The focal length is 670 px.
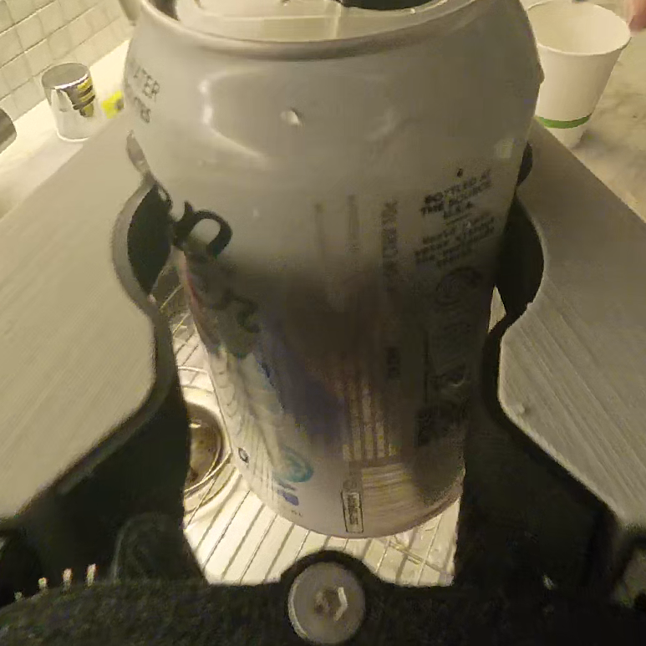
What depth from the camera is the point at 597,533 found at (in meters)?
0.069

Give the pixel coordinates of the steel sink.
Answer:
(314, 538)

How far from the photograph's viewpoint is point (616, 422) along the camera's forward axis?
0.242ft

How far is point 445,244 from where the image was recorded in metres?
0.094

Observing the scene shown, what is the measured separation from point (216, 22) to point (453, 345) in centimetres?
6.4

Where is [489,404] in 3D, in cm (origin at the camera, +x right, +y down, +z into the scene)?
(1.8, 0.7, 7.6)

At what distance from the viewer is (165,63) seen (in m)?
0.081

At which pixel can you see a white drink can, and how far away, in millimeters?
(340, 152), 79 millimeters

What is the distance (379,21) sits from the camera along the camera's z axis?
0.250 ft

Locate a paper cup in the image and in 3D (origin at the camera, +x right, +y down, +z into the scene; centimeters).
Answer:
[575,65], at (19.8, -20.5, 48.8)

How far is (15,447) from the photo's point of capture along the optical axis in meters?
0.072

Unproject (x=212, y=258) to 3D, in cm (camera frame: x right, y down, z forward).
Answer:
(-1.6, -1.1, 9.9)

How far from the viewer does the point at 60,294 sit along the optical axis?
8.7 cm

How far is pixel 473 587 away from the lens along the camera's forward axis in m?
0.059
